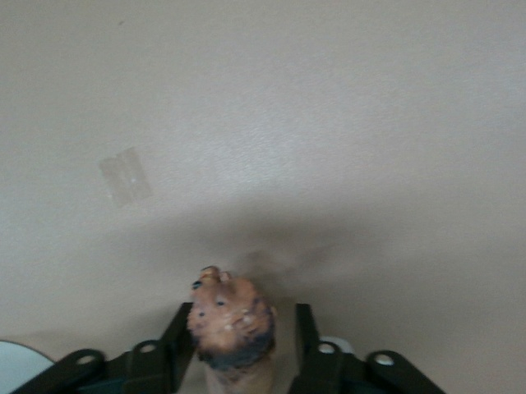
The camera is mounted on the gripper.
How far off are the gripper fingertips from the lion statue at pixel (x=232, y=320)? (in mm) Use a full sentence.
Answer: Distance from the claw tips to the lion statue at pixel (x=232, y=320) is estimated at 55 mm.
